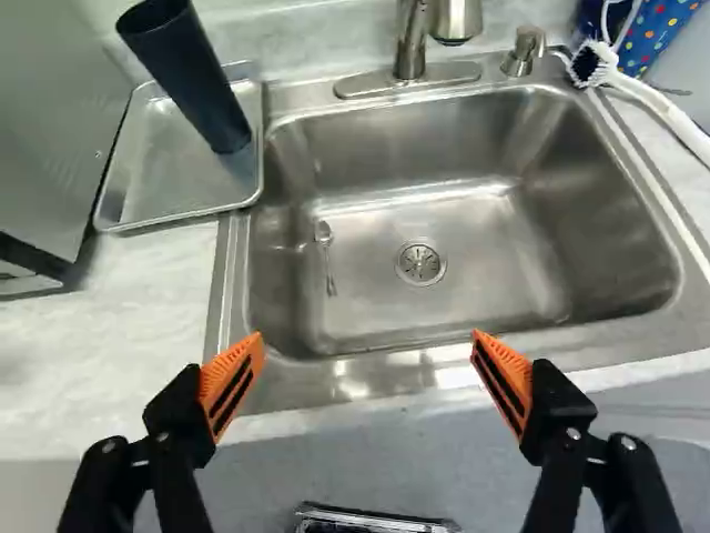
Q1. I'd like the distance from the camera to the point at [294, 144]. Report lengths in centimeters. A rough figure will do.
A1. 47

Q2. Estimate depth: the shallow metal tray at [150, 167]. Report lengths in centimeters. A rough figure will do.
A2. 42

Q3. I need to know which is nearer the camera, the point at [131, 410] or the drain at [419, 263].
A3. point at [131, 410]

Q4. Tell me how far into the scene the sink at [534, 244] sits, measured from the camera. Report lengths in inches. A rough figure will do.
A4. 20

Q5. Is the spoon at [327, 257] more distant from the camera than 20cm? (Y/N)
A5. Y

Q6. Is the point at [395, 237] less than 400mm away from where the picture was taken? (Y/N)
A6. N

